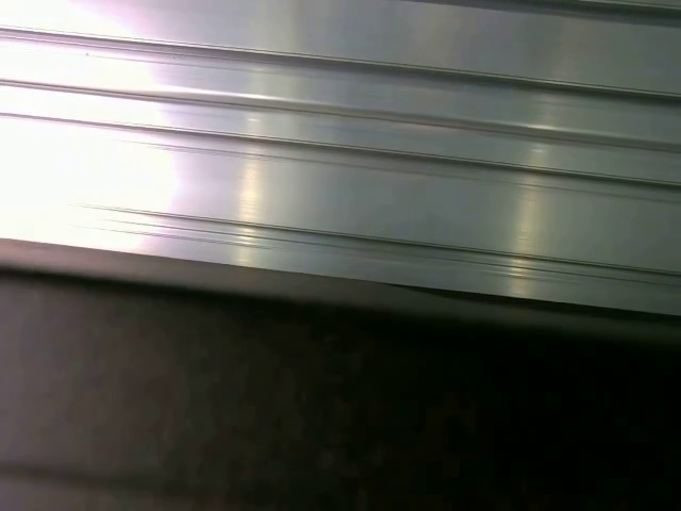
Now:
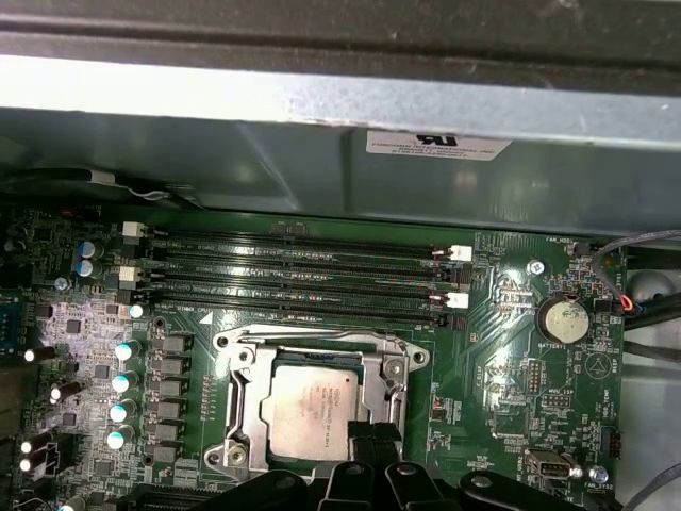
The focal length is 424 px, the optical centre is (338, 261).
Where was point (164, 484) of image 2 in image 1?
out of view
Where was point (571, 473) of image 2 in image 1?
out of view
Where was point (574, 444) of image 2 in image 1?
out of view
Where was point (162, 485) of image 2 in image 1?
out of view
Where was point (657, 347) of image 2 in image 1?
out of view
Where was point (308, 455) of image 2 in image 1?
out of view
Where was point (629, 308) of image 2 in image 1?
out of view
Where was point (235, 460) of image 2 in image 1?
out of view
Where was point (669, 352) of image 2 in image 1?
out of view
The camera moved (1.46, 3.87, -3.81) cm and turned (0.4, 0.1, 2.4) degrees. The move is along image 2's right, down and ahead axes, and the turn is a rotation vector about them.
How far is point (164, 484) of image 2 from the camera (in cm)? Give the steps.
In image 1: out of view, so can't triangulate
Estimated depth ≈ 20.1 cm
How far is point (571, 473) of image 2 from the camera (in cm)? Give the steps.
In image 1: out of view, so can't triangulate
Estimated depth ≈ 18.3 cm
